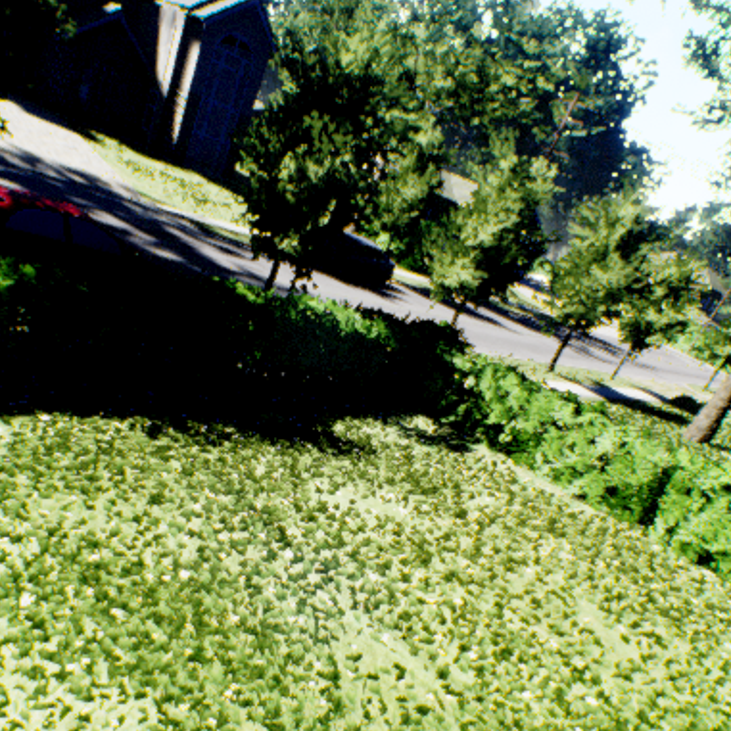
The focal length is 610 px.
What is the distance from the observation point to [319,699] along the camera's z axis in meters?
4.14

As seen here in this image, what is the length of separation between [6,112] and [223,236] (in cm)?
1213

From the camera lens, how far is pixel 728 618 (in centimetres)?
803

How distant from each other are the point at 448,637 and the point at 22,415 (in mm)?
5635

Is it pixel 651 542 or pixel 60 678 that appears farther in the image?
pixel 651 542

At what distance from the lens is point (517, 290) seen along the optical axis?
55841 mm

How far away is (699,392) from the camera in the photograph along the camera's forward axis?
138 feet

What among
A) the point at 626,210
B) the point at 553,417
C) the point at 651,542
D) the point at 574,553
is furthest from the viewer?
the point at 626,210

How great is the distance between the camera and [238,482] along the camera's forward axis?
7.24 m

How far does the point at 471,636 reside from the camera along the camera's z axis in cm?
552

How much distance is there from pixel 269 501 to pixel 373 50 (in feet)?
30.3

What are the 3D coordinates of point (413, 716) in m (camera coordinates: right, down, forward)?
(0.35, 2.59, 4.25)

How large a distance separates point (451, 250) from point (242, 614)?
15.0 m

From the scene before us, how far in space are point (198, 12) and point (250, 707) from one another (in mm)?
36032

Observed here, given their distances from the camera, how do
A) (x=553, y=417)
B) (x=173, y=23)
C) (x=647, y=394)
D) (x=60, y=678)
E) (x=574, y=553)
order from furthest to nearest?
(x=173, y=23), (x=647, y=394), (x=553, y=417), (x=574, y=553), (x=60, y=678)

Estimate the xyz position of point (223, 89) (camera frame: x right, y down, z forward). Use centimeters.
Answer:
(-879, -1647, 3941)

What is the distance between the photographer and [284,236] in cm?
1274

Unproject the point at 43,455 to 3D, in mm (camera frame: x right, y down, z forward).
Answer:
(-3556, 999, 6440)

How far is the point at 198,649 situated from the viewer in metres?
4.28

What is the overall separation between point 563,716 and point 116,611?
3669mm

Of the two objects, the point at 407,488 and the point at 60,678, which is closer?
the point at 60,678

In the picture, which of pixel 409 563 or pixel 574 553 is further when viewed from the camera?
pixel 574 553

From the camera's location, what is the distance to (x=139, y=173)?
29590 mm
